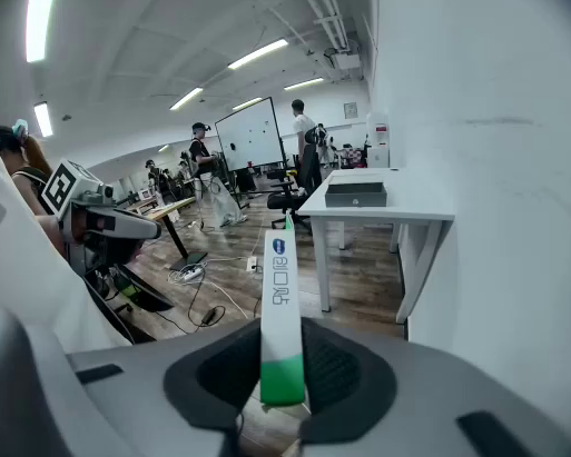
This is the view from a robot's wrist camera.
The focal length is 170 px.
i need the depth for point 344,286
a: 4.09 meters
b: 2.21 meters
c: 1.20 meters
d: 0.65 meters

c

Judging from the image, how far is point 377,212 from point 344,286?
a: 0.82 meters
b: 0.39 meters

a

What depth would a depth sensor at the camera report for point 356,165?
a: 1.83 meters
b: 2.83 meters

b

